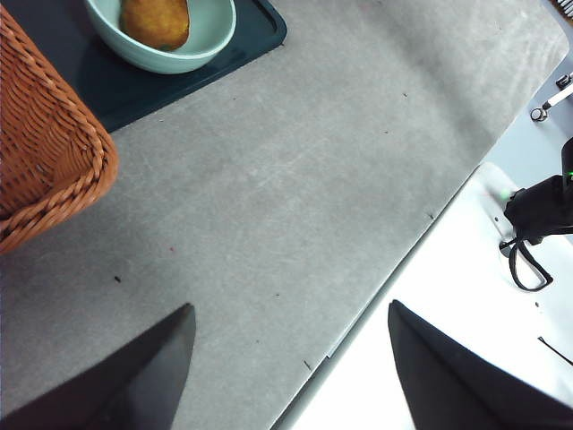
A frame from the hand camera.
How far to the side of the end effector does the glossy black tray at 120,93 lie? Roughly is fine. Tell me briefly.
Estimate: 144 mm left.

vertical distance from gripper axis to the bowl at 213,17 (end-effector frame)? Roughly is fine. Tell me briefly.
Should be 109 mm up.

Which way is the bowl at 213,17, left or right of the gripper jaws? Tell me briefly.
left

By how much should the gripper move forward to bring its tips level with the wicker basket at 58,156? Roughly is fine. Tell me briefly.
Roughly 165 mm ahead of the tips.

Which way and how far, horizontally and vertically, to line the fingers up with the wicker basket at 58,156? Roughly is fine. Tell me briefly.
158 mm left and 12 mm up, roughly.

